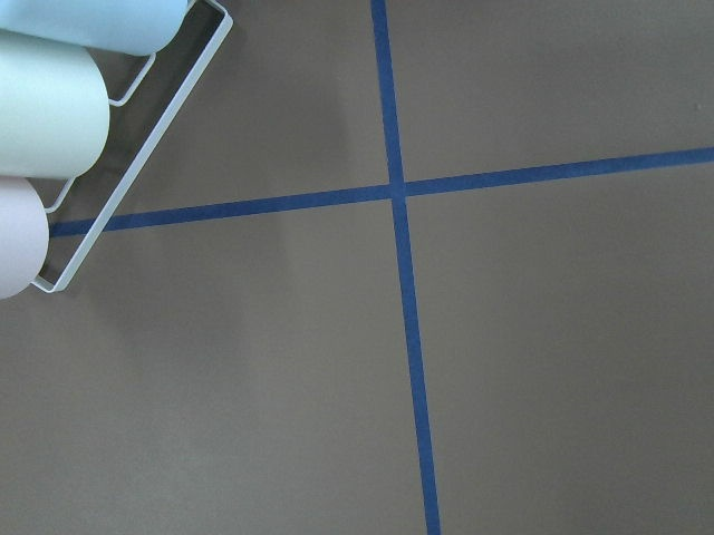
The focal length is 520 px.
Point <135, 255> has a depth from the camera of 36.5 cm.
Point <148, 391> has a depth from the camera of 37.3 cm.
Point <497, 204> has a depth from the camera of 35.6 cm.
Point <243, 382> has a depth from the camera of 37.1 cm.
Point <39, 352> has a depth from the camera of 37.3 cm.
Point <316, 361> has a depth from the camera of 36.8 cm.
